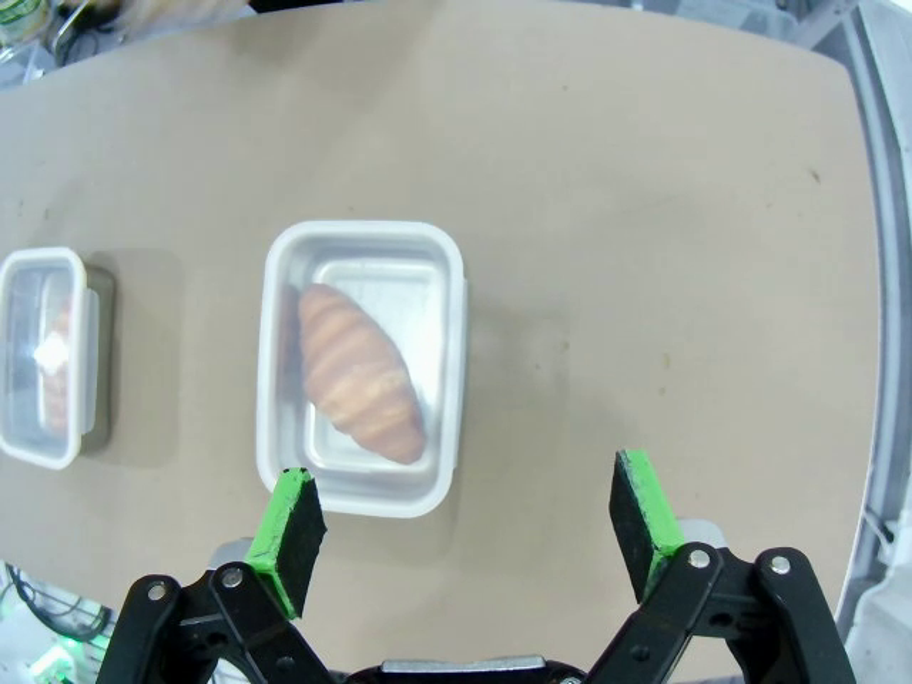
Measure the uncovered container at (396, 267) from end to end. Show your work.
Actual size ~ 21.0 cm
Edges: (355, 513), (368, 222)
Size in the image = sqrt((368 - 355)**2 + (513 - 222)**2) = 291 px
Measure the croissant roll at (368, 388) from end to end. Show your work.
Actual size ~ 12.8 cm
Edges: (300, 319), (424, 444)
Size in the image = sqrt((424 - 300)**2 + (444 - 319)**2) = 176 px
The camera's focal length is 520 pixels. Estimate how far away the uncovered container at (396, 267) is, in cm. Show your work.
Depth = focal length * actual size / size in the image = 520 * 21.0 / 291 = 37.5 cm
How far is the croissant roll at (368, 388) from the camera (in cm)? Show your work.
Depth = focal length * actual size / size in the image = 520 * 12.8 / 176 = 37.8 cm
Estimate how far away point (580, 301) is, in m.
0.381
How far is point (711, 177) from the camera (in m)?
0.375
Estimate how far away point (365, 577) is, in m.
0.392
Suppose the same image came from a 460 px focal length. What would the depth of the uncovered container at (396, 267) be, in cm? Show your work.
Depth = focal length * actual size / size in the image = 460 * 21.0 / 291 = 33.2 cm
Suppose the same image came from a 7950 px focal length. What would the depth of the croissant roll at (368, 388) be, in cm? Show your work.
Depth = focal length * actual size / size in the image = 7950 * 12.8 / 176 = 578.2 cm
